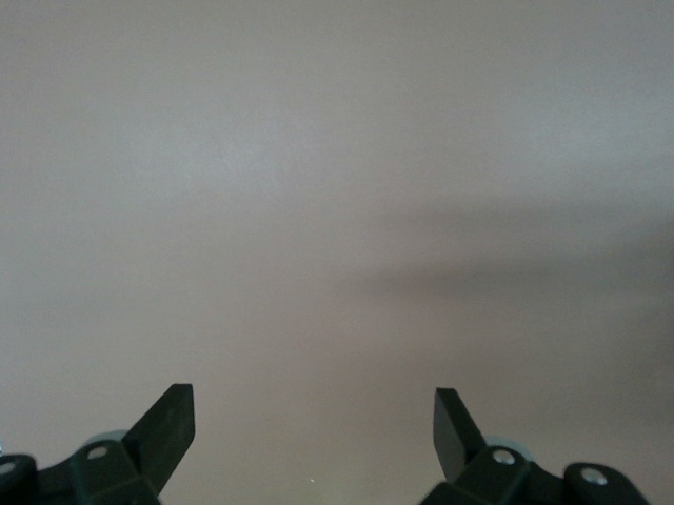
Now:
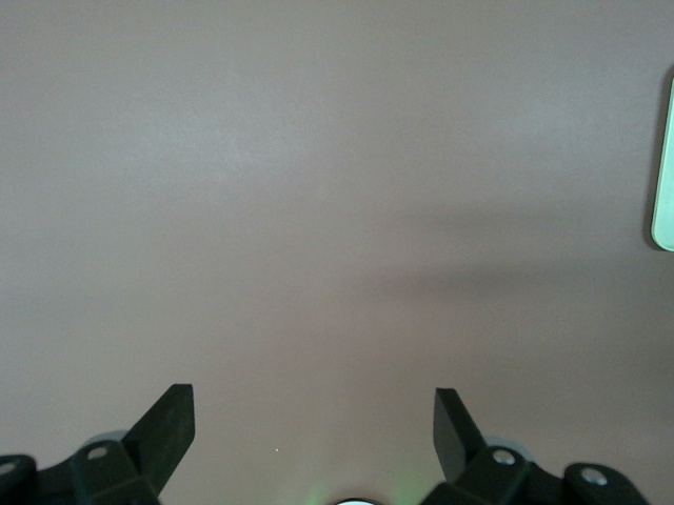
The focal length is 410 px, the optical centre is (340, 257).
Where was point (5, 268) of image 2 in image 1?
[45, 300]
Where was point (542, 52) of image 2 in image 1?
[586, 82]
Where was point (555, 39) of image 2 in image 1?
[599, 70]
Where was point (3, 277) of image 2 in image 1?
[43, 309]
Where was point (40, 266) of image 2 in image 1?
[79, 298]
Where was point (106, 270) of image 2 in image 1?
[145, 302]
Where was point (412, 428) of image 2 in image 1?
hidden
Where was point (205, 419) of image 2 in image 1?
[242, 450]
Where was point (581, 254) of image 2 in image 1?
[626, 284]
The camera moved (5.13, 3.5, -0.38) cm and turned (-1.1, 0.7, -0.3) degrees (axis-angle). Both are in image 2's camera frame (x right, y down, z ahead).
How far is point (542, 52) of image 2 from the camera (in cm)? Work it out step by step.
Same point in image 1: (586, 82)
Lens distortion: small
Without the rotation = (586, 82) rotated by (1.1, -0.7, 0.3) degrees = (582, 75)
Shift in x = 582 - 542 = 40 px
Pixels from centre = 582 - 340 = 242 px
Depth = (focal length * move right - pixels from centre * move ahead) / shift = (410 * 5.13 - 242 * (-0.38)) / 40 = (2103.3 - (-91.96)) / 40 = 2195.26 / 40 = 54.9 cm
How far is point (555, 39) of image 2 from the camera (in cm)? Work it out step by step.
Same point in image 1: (599, 70)
Lens distortion: small
Without the rotation = (599, 70) rotated by (1.1, -0.7, 0.3) degrees = (595, 63)
Shift in x = 595 - 555 = 40 px
Pixels from centre = 595 - 340 = 255 px
Depth = (focal length * move right - pixels from centre * move ahead) / shift = (410 * 5.13 - 255 * (-0.38)) / 40 = (2103.3 - (-96.9)) / 40 = 2200.2 / 40 = 55.0 cm
